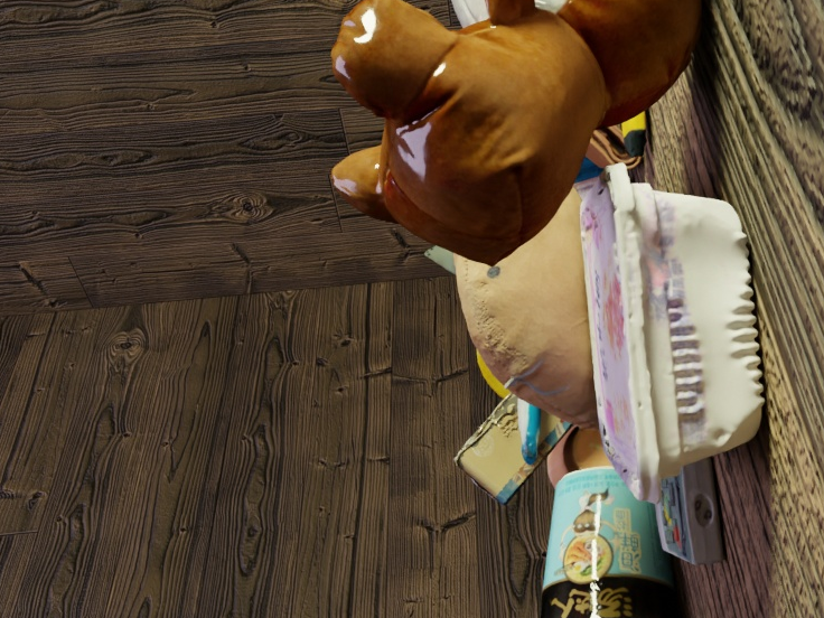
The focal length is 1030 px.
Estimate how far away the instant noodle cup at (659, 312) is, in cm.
47.7
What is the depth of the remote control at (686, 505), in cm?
60.0
